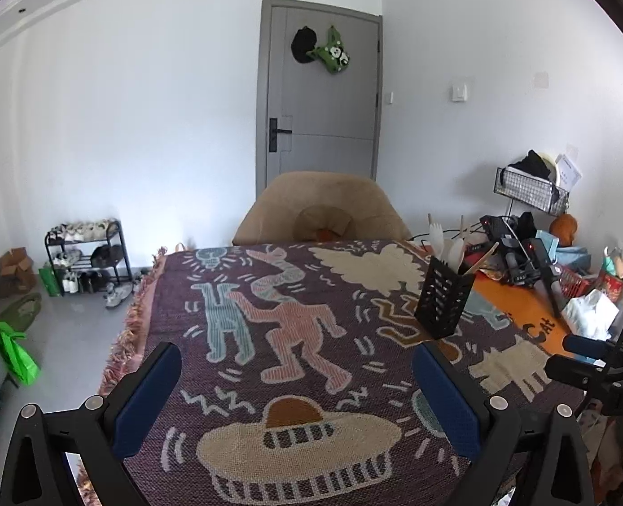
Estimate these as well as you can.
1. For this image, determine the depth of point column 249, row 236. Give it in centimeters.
86.0
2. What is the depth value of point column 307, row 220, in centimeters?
90.7
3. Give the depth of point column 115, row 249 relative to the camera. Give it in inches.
61.8
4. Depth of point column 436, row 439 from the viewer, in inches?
9.6
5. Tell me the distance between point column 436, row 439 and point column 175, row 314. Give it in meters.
0.436
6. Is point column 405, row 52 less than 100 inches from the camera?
Yes
